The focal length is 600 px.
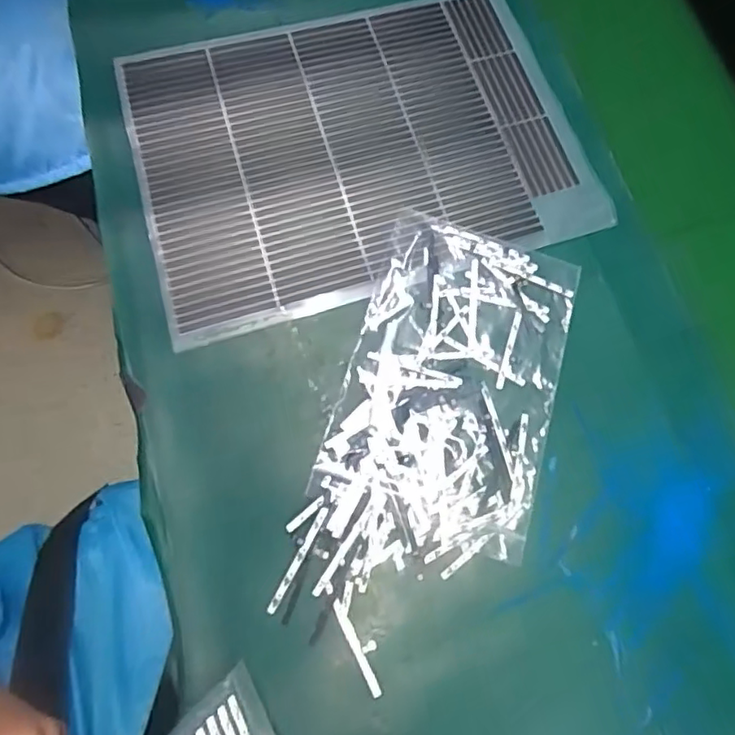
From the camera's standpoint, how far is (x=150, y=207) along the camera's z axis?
1.291 ft

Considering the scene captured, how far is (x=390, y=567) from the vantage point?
1.161 ft

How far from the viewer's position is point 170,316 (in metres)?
0.378

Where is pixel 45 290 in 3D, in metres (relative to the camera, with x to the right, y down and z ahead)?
(-0.566, -0.145, 1.071)

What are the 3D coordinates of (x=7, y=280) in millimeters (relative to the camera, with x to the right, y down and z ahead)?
(-632, -163, 1072)

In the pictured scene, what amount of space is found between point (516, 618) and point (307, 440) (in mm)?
152

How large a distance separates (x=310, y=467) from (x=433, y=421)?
3.01 inches

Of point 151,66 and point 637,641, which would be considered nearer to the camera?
point 637,641

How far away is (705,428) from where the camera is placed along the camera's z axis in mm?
367

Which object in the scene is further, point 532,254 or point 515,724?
point 532,254

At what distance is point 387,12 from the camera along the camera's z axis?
431 mm

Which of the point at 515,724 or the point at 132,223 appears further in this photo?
the point at 132,223

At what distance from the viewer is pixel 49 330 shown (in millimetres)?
1067

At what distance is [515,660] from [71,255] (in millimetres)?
1002

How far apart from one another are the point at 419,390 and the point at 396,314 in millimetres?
49

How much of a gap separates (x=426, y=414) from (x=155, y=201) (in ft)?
0.748

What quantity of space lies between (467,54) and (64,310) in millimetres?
895

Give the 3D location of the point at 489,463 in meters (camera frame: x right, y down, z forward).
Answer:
(0.073, 0.053, 0.363)

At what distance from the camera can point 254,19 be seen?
1.407 ft

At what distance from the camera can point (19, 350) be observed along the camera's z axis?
3.465 feet

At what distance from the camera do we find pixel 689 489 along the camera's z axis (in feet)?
1.187
